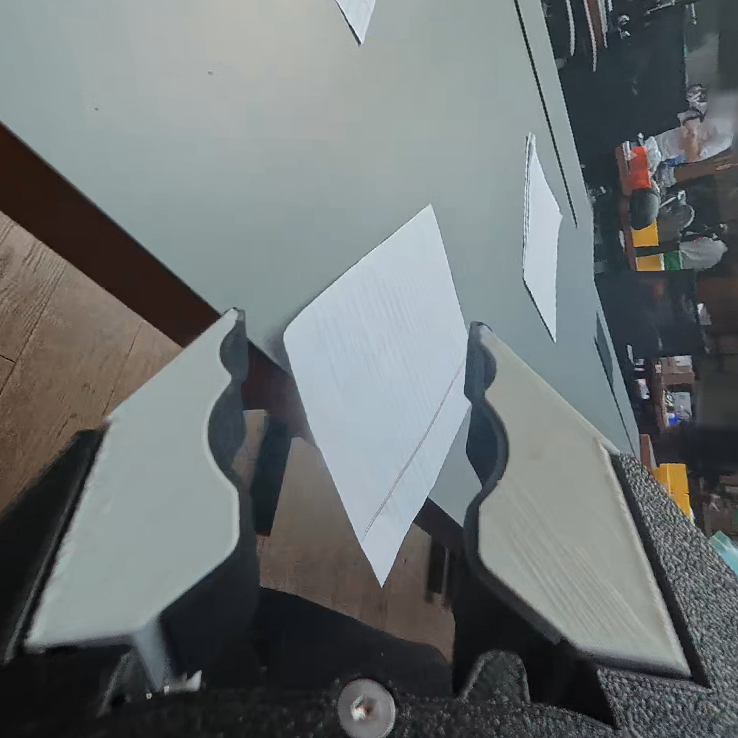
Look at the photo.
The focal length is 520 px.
From the camera, how far is the spot at pixel (537, 148)? Measure in cm.
roughly 62.4 centimetres
Find the depth of the spot at pixel (602, 717). Measure in cm.
roughly 5.6 centimetres
From where this photo was taken, how far away is the spot at pixel (162, 395)? Measure in cm.
roughly 10.1 centimetres
In terms of depth, which comes first from the camera: the spot at pixel (186, 201) or the spot at pixel (157, 549)?
the spot at pixel (157, 549)
For the spot at pixel (59, 355) and the spot at pixel (483, 13), which is farther from the camera?
the spot at pixel (59, 355)
